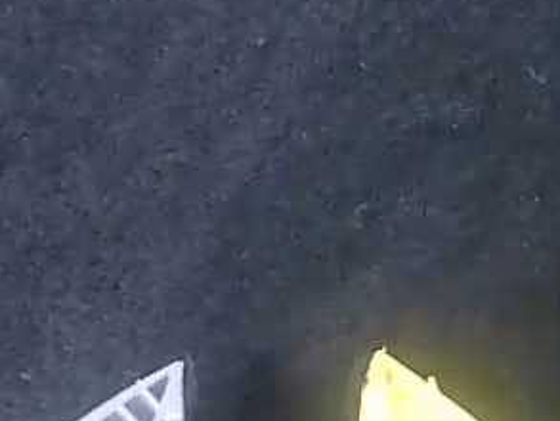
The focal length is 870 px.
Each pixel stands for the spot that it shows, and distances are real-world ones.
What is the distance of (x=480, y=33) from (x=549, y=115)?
1.8cm

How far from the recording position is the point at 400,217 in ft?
0.47

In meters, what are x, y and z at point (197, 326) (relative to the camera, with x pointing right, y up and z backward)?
(-0.013, -0.019, -0.139)

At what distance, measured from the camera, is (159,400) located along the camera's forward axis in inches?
4.67

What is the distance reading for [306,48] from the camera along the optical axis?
0.471ft

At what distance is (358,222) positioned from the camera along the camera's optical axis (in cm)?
14.2

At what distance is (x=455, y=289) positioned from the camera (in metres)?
0.14

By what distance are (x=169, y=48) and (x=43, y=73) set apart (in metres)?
0.02

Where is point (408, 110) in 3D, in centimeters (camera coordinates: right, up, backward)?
(2.1, 1.6, -14.4)

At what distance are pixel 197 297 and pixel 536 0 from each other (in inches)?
2.94

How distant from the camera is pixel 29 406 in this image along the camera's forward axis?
0.14 m

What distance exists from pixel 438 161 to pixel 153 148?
47 millimetres

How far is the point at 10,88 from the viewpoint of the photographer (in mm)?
139

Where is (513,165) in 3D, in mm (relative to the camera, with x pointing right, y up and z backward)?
(39, 7, -145)

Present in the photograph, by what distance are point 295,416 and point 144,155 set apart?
48 mm

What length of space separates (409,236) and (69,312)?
5.6 centimetres

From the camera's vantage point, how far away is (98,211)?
0.14m

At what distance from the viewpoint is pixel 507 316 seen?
143 mm
